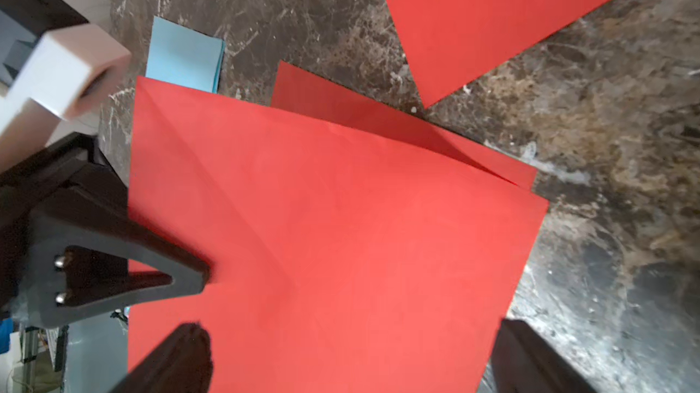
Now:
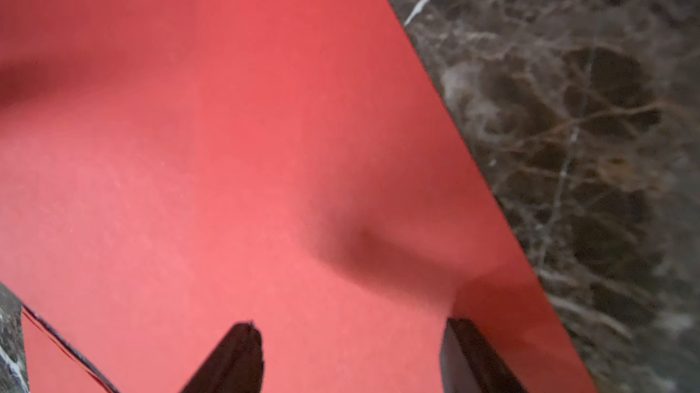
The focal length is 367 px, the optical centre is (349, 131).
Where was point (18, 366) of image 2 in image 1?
hidden
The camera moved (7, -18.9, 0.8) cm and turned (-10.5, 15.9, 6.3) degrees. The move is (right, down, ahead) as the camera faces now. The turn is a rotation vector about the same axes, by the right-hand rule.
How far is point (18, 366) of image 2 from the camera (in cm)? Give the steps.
Same point in image 1: hidden, so can't triangulate
Depth ≈ 25.3 cm
